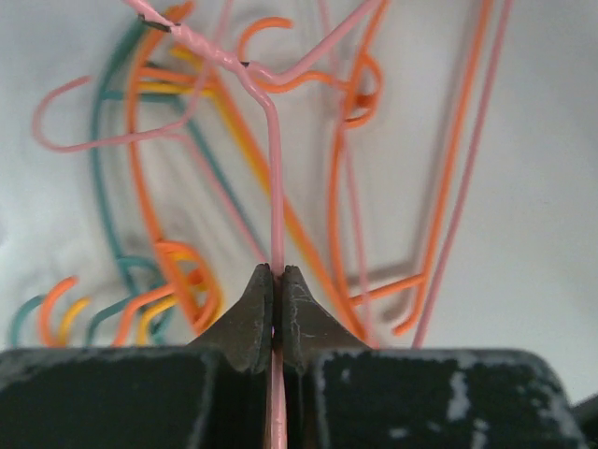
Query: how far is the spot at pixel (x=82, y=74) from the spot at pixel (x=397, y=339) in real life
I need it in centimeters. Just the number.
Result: 32.3
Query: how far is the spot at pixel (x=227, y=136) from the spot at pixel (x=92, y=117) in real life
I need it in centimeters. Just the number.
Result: 11.0
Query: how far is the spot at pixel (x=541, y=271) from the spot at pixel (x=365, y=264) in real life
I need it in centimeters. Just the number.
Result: 13.4
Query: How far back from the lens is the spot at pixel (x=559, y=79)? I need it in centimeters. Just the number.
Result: 33.0
